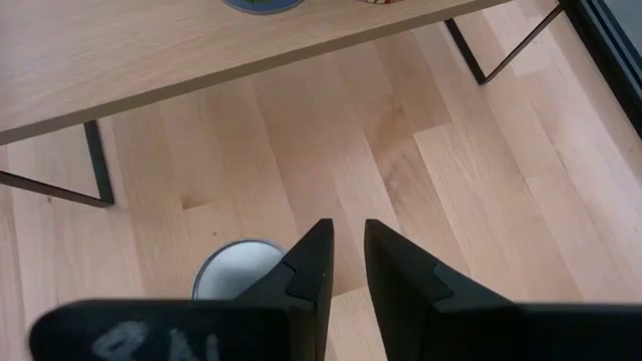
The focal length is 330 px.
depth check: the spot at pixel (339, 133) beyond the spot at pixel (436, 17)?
Yes.

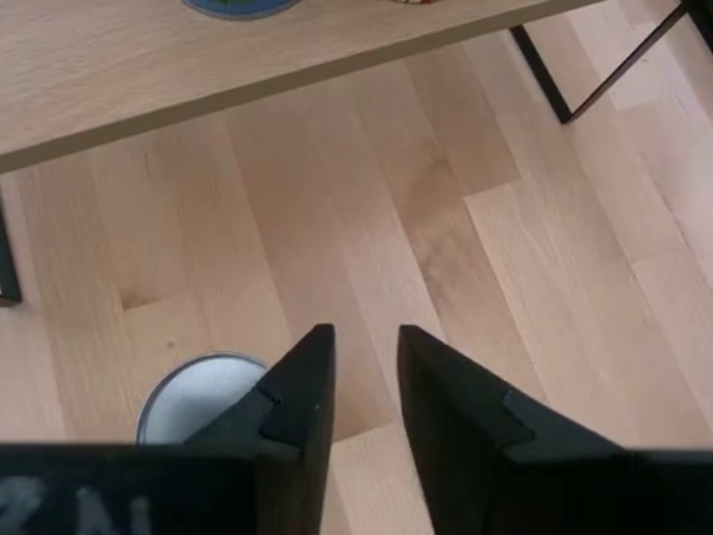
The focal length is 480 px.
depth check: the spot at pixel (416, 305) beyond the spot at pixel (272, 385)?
Yes.

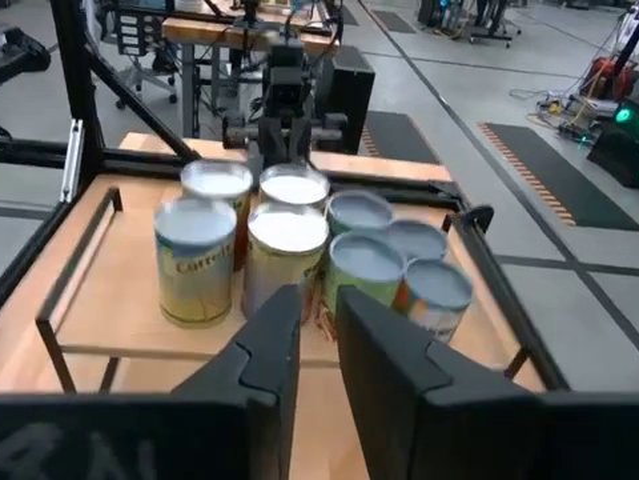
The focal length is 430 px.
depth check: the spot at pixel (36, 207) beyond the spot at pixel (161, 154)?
Yes.

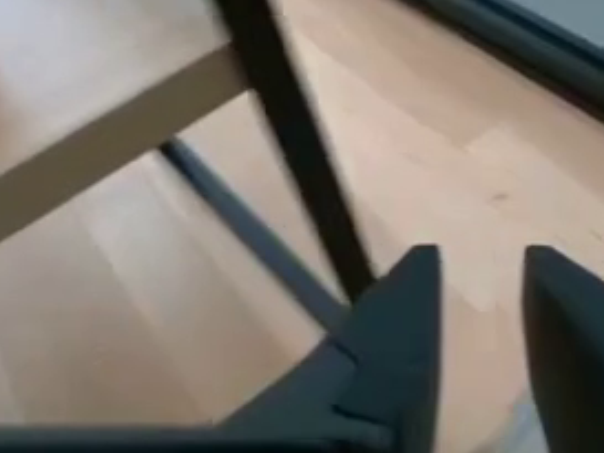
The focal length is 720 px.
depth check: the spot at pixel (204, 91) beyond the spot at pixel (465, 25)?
No.

